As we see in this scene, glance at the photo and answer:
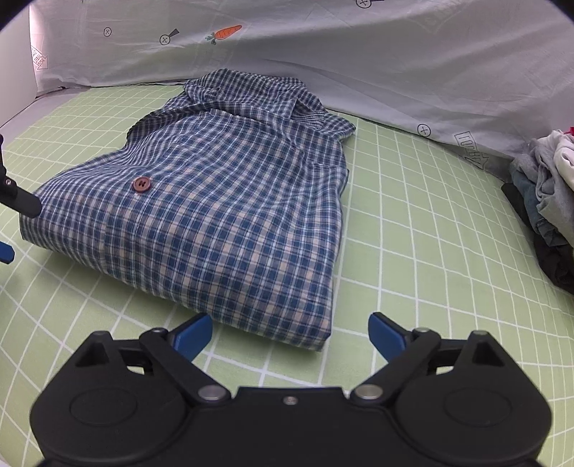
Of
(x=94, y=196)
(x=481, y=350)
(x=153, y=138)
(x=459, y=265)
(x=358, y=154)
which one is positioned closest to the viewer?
(x=481, y=350)

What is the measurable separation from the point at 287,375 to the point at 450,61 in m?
0.55

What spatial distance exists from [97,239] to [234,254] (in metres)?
0.10

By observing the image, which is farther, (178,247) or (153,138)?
(153,138)

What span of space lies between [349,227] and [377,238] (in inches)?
1.20

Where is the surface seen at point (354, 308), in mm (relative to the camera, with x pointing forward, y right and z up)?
(203, 49, -46)

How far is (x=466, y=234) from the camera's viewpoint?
0.29 m

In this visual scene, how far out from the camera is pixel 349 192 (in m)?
0.30

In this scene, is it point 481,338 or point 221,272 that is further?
point 221,272

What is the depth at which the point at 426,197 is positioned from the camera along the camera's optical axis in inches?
12.78

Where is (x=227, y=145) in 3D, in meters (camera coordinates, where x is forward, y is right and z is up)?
(0.221, -0.058, 0.093)

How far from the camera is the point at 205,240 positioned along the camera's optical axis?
0.491 feet

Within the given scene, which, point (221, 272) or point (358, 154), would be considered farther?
point (358, 154)

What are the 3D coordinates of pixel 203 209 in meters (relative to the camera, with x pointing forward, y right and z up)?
(0.156, -0.055, 0.024)

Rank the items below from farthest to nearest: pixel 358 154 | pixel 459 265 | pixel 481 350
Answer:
1. pixel 358 154
2. pixel 459 265
3. pixel 481 350

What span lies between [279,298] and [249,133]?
162 millimetres

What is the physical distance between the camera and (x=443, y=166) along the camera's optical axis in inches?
15.99

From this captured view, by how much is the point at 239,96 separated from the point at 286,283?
37.3cm

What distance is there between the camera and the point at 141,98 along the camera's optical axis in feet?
1.33

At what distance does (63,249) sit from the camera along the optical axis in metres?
0.15

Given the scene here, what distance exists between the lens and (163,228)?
5.70 inches

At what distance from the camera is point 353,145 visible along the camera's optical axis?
37.6cm

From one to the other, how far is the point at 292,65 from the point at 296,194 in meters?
0.38
